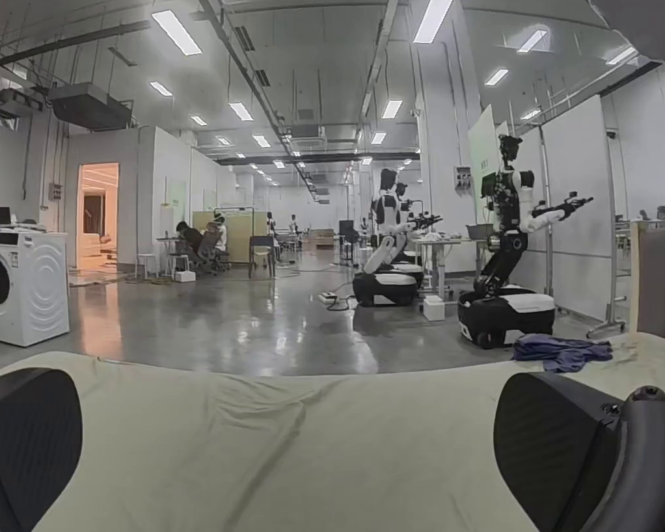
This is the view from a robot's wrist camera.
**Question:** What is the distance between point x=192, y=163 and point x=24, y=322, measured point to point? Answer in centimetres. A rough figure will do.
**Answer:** about 618cm

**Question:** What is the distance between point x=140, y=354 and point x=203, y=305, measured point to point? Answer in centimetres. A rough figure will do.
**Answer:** about 197cm

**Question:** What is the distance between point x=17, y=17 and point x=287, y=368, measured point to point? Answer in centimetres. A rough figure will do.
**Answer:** about 832cm

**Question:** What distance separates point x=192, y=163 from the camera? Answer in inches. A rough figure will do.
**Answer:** about 294in

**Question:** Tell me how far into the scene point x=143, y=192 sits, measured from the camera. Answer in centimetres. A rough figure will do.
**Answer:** about 660cm

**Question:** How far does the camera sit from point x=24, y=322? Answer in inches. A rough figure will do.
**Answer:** about 79in

